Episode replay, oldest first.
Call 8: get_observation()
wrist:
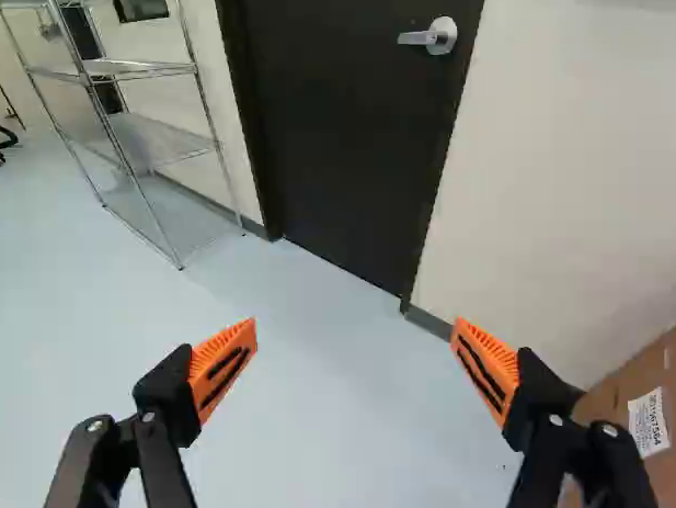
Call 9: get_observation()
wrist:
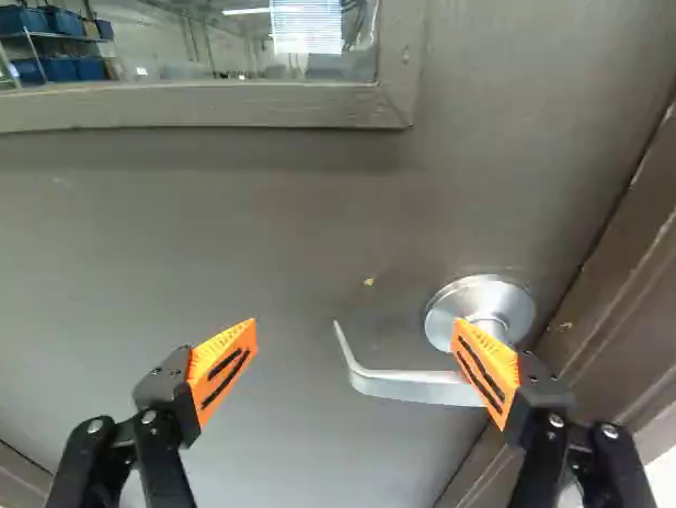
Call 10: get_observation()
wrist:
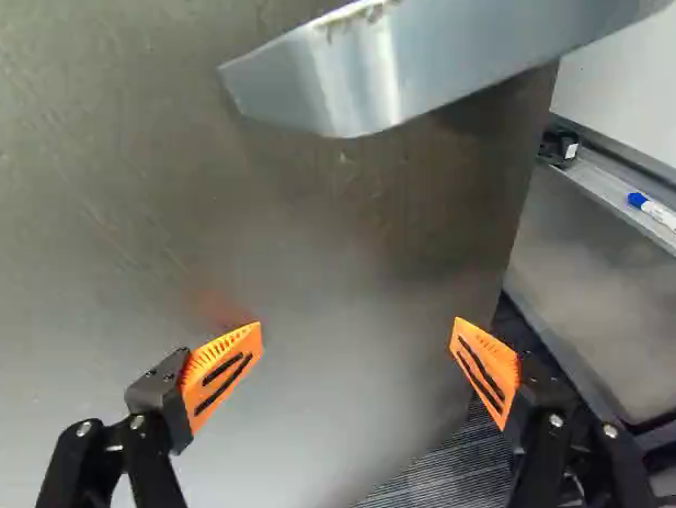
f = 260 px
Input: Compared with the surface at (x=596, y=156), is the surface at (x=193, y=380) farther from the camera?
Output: nope
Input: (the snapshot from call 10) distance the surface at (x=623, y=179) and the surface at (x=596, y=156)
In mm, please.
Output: ~75 mm
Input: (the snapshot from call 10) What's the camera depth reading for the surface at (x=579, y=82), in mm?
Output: ~492 mm
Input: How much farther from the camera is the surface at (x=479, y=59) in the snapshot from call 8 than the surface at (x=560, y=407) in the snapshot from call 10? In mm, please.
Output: 492 mm
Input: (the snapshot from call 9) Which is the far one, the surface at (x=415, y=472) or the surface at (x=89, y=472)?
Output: the surface at (x=415, y=472)
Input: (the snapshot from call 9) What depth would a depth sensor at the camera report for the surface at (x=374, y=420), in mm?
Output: ~305 mm
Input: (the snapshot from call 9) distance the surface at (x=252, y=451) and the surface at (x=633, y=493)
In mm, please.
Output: ~414 mm
